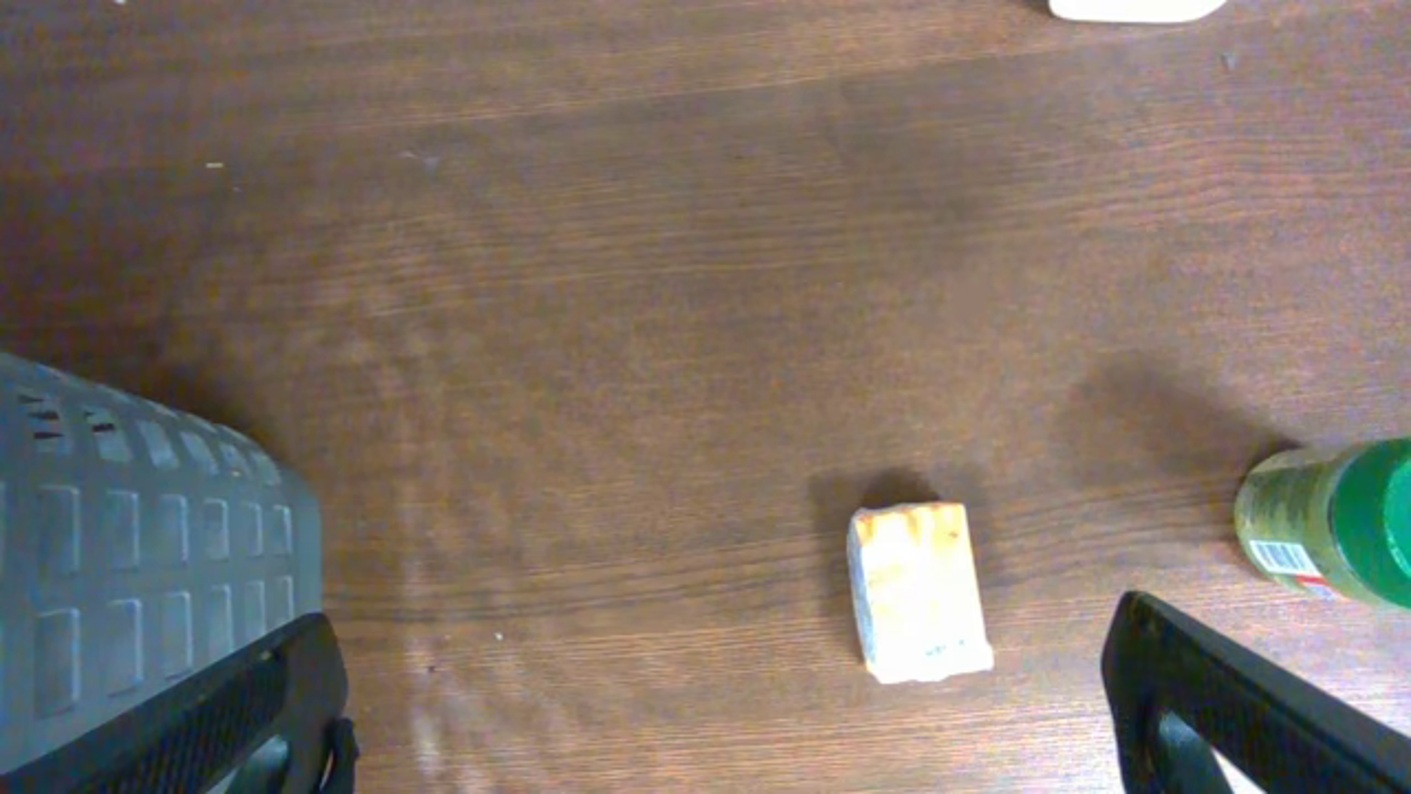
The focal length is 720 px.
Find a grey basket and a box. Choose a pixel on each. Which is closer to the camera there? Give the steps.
Grey basket: pixel (133, 550), depth ≈ 22.7 cm
Box: pixel (916, 585), depth ≈ 31.9 cm
Comparison: 22.7 < 31.9
Closer to the camera: grey basket
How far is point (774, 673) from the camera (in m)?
0.344
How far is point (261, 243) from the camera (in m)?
0.399
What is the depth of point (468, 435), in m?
0.373
